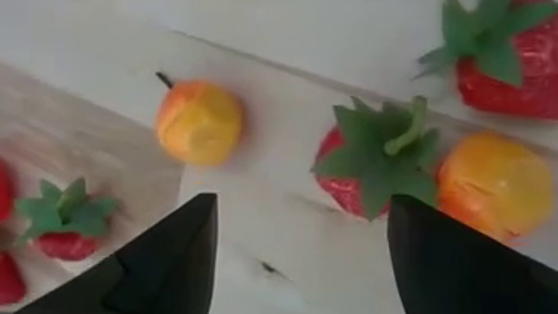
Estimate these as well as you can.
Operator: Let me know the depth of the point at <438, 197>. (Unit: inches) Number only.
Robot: 5.5
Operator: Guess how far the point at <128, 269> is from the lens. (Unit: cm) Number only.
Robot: 6.9
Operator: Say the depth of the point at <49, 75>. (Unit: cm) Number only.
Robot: 24.0
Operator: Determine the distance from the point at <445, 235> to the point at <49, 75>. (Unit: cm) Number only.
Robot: 21.7
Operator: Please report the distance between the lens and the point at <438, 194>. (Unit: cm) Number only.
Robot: 13.8
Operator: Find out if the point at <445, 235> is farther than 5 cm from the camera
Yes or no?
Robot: Yes
